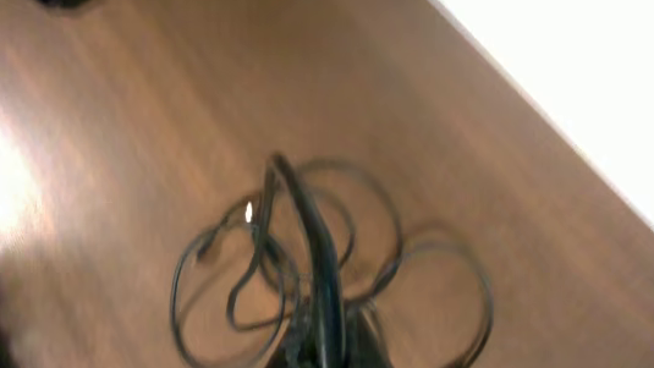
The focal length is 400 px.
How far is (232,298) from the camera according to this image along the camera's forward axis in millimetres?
455

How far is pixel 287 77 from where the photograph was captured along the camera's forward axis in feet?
1.893

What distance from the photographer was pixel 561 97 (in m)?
0.568

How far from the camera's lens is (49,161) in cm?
49.2

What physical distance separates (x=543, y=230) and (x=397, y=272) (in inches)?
8.46

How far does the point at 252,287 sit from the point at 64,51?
0.422 metres

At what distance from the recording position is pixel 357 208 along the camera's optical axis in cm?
51.3

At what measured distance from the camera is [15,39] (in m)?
0.550

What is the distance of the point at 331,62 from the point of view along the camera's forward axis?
596 millimetres

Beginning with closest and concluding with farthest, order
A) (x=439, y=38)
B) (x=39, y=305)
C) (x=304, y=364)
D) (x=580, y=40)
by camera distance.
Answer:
(x=304, y=364) < (x=39, y=305) < (x=580, y=40) < (x=439, y=38)

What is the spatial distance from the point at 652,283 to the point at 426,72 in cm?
42.4

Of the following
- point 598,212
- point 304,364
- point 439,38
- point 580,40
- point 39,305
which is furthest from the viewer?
point 439,38

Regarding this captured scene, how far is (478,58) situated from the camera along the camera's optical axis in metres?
0.632

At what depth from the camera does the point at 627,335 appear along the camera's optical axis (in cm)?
48.9

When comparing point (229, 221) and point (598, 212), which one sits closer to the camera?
point (229, 221)

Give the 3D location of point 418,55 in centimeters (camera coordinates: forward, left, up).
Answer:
(62.1, -14.5, 20.3)

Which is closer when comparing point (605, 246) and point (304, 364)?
point (304, 364)

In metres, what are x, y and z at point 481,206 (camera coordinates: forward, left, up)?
(0.534, -0.209, -0.030)

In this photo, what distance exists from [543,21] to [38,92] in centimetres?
68.5

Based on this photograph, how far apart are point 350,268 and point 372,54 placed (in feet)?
1.086

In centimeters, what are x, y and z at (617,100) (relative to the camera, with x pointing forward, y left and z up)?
(50.4, -38.0, 10.9)

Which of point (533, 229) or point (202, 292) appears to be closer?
point (202, 292)

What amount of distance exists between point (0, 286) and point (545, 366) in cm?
62.3
